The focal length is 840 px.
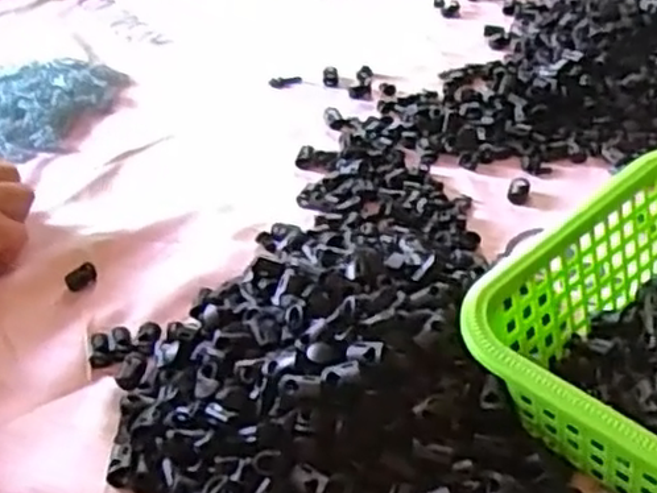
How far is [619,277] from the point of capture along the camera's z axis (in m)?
0.486

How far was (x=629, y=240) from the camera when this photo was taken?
48.3 centimetres

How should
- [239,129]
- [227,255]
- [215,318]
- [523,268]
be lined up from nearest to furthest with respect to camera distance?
[523,268]
[215,318]
[227,255]
[239,129]

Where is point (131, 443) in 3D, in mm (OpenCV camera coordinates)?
(-98, 98, 425)

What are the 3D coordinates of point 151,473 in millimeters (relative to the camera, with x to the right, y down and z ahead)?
(-85, 109, 411)

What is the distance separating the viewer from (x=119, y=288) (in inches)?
21.72

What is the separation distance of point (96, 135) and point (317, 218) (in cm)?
22.6

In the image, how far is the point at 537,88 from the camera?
25.78 inches

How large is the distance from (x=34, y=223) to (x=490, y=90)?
14.28 inches

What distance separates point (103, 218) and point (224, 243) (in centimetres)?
9.5

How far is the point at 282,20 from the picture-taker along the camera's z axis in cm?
83.1

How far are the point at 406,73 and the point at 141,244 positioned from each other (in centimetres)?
29.0

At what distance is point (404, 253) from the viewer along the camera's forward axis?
1.622 feet

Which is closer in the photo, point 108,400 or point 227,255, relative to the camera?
point 108,400

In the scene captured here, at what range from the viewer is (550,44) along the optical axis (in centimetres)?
70.9

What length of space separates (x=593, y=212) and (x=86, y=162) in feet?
1.288

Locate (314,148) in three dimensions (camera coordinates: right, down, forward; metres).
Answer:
(-0.010, -0.075, 0.639)

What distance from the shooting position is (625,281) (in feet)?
1.606

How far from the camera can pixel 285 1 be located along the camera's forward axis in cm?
86.1

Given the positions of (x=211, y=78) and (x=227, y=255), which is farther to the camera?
(x=211, y=78)

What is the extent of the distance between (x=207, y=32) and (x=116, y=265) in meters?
0.343

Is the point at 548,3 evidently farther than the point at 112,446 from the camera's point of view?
Yes

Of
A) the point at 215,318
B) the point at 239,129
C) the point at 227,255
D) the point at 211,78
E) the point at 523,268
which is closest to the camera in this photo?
the point at 523,268
